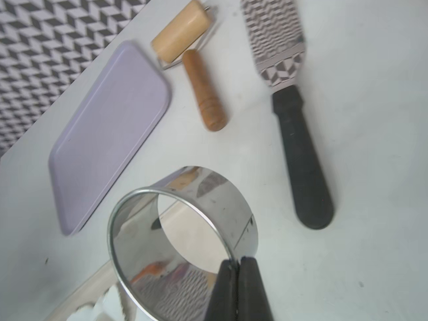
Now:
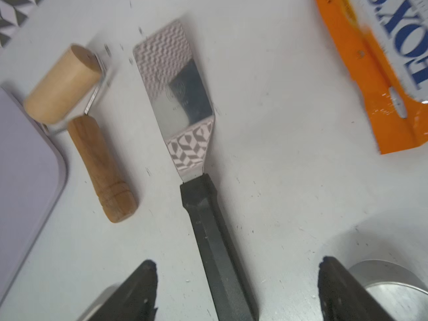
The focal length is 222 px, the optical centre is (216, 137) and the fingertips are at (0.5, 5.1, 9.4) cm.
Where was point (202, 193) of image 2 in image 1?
[293, 97]
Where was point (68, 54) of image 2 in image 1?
[192, 3]
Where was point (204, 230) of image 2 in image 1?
[291, 128]
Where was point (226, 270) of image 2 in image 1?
[309, 164]
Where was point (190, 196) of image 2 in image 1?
[281, 100]
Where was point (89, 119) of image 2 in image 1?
[197, 53]
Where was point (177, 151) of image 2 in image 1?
[269, 73]
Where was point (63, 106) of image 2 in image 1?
[179, 46]
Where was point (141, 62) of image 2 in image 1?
[247, 9]
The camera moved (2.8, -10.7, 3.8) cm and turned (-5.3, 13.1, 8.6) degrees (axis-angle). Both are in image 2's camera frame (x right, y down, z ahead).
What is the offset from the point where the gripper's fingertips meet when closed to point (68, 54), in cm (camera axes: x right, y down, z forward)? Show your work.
In image 1: (192, 3)
Lens distortion: small, but non-square pixels can throw off triangulation
Depth by eye ≈ 24.0 cm
Right of the camera ≈ -16.0 cm
Down from the camera ≈ -8.4 cm
Offset = (right, down, depth) - fingertips = (-16.0, -8.4, 24.0) - (0.5, 5.1, 9.4) = (-16.5, -13.5, 14.6) cm
If I closed now, would that point be between the fingertips? no
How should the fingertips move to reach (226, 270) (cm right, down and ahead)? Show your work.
In image 1: (309, 164)
Lens distortion: small
Without the rotation = (309, 164) rotated by (5.3, -13.1, -8.6) degrees = (255, 133)
Shift in y = 133 - 270 = -137 px
Pixels from centre = 133 - 137 = -4 px
Depth = (focal length × move down - pixels from centre × move ahead) / shift = (222 × (-10.7) - (-4) × 3.8) / (-137) = (-2375.4 - (-15.2)) / (-137) = -2360.2 / (-137) = 17.2 cm
Right of the camera ≈ 0.8 cm
Down from the camera ≈ 9.7 cm
Offset = (right, down, depth) - fingertips = (0.8, 9.7, 17.2) - (0.5, 5.1, 9.4) = (0.3, 4.6, 7.8) cm
If I closed now, would that point be between the fingertips? no
